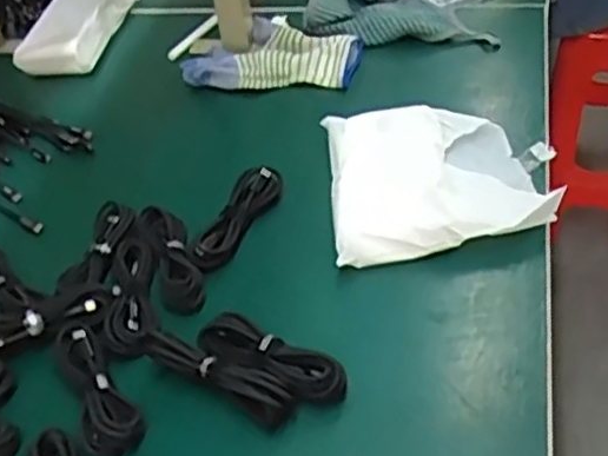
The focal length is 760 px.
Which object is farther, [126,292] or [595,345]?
[595,345]

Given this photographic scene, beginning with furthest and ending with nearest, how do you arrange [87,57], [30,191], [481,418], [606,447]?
[606,447] → [87,57] → [30,191] → [481,418]

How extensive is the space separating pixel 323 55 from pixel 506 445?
1.510ft

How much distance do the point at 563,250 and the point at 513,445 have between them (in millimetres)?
1161

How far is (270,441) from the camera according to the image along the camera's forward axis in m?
0.485

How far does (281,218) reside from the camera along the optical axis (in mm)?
630

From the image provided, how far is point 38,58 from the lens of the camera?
2.772ft

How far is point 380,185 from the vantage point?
0.614 metres

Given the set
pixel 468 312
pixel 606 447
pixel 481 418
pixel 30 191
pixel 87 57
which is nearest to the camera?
pixel 481 418

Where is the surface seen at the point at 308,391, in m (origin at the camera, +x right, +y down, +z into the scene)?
(0.003, 0.104, 0.479)

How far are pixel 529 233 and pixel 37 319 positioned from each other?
0.371m

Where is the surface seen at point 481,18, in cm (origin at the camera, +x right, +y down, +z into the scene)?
(19.3, -22.8, 81.6)

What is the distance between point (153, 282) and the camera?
578 mm

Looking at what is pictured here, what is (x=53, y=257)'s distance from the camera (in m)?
0.637

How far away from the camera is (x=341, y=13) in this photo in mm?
834

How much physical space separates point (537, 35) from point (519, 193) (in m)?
0.266

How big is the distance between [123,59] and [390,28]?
30.0cm

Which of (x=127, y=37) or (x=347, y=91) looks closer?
(x=347, y=91)

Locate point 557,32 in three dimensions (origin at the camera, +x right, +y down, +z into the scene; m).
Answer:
(0.459, -0.354, 1.355)

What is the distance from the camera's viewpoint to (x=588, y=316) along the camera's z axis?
1511 mm

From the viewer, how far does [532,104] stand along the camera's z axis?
0.711 m

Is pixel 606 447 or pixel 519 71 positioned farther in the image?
pixel 606 447

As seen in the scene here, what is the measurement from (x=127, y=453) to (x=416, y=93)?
451 millimetres
